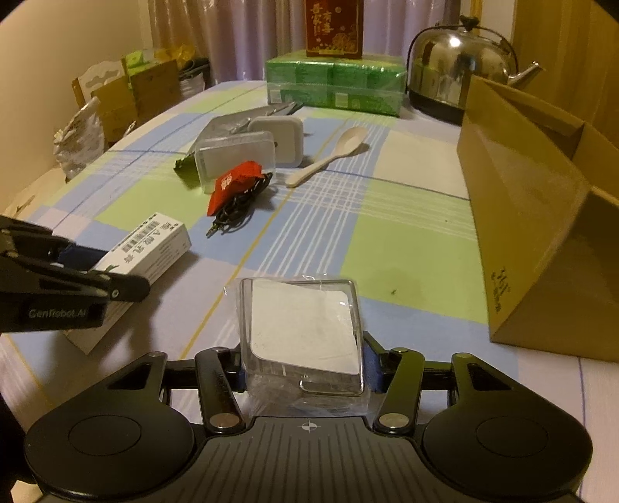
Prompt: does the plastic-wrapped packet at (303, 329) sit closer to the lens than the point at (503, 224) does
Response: Yes

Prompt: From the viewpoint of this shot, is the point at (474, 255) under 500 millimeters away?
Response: Yes

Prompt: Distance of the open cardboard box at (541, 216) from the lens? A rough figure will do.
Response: Approximately 12 centimeters.

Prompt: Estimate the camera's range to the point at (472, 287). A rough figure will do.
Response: Approximately 20 centimeters.

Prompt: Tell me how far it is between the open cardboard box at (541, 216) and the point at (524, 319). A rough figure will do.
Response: Looks like 7 centimeters.

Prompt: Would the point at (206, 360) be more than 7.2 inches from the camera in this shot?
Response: No

